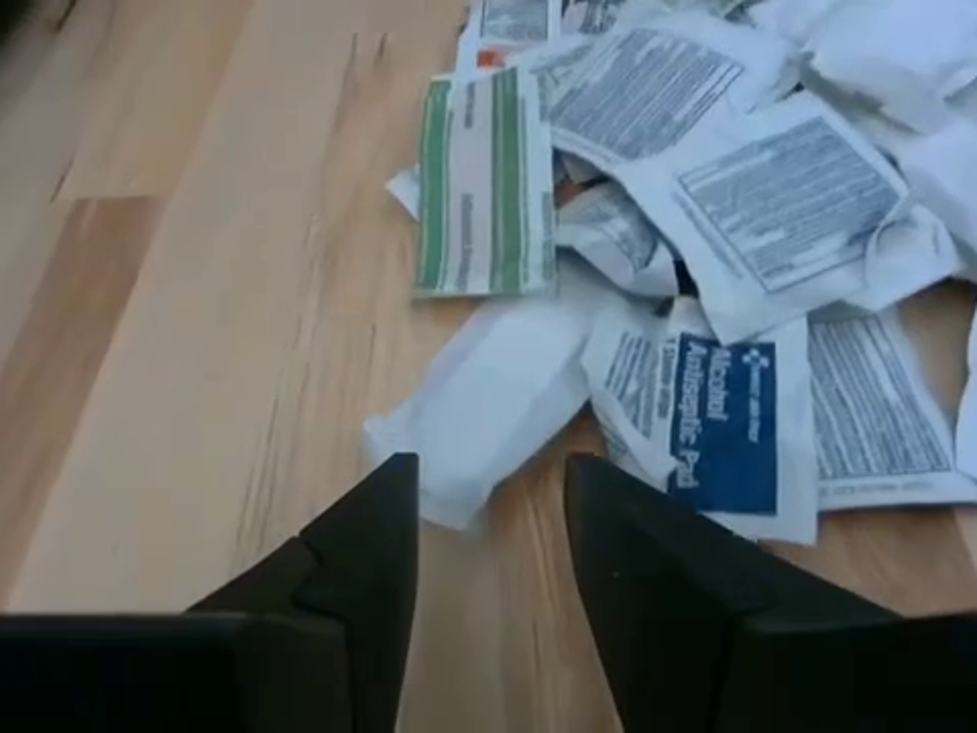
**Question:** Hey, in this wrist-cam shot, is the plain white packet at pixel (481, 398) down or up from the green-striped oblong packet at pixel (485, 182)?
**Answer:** down

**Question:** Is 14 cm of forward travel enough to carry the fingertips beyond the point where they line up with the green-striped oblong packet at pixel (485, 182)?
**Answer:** yep

